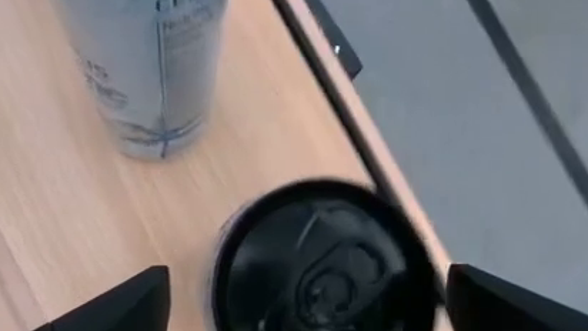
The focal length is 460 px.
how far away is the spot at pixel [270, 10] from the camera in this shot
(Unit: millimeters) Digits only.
295

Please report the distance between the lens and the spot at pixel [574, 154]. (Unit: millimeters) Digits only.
1493

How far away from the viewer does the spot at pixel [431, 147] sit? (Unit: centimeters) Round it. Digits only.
134

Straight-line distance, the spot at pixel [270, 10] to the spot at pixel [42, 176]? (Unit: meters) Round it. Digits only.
0.17

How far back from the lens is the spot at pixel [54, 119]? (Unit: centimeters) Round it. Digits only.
25

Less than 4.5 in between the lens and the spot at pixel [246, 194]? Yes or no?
no

